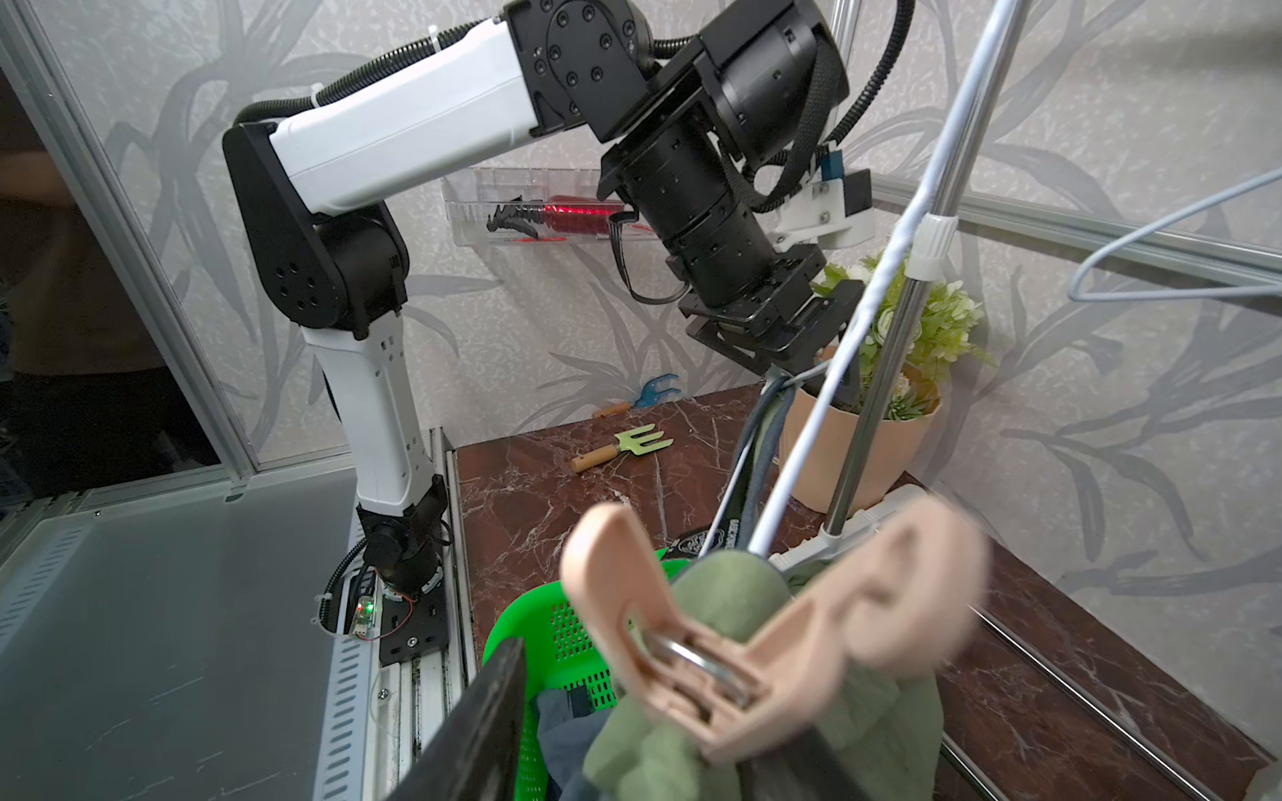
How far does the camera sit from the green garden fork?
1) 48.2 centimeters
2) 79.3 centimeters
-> 2
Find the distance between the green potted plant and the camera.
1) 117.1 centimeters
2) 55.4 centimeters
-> 2
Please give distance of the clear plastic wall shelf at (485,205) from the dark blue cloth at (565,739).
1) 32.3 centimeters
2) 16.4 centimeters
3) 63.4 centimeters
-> 3
